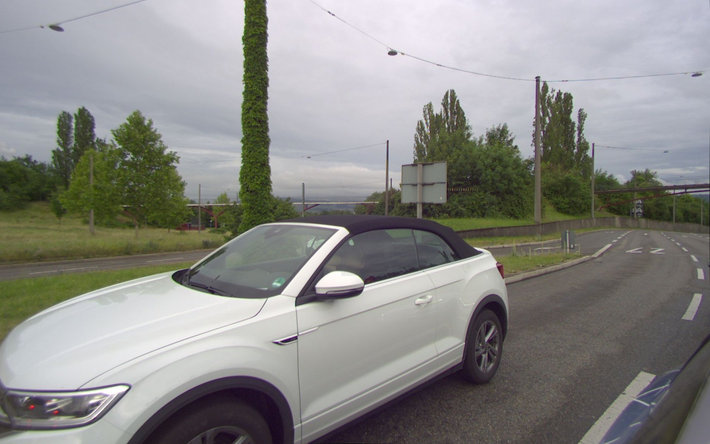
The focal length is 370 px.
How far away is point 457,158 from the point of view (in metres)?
37.9

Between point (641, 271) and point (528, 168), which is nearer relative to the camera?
point (641, 271)

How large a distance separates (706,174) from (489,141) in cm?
4409

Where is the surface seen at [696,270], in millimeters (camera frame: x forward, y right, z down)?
(11076, 10450, 1529)

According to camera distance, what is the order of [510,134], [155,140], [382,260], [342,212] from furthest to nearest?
[510,134]
[155,140]
[382,260]
[342,212]

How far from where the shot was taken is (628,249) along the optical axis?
60.4ft

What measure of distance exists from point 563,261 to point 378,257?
10534mm

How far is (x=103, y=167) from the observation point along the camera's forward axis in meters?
27.8

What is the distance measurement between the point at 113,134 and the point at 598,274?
32800 millimetres

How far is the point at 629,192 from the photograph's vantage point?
75.0 m

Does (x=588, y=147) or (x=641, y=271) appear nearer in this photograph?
(x=641, y=271)

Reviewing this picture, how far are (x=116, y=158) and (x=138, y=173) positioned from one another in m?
1.87

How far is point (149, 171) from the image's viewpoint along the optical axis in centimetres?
2933

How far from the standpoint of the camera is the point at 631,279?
30.2 ft

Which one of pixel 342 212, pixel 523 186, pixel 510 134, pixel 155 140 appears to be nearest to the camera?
pixel 342 212

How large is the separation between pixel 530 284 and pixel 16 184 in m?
103

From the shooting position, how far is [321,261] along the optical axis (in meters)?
3.93

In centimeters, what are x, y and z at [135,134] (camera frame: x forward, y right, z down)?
(2829, -1653, -619)

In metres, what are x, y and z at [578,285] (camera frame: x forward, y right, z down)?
(8.36, 5.21, 1.49)

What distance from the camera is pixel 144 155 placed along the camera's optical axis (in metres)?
29.2

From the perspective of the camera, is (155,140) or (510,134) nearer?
(155,140)

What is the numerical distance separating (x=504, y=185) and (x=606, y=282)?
24.8 meters

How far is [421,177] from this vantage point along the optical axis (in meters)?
14.0
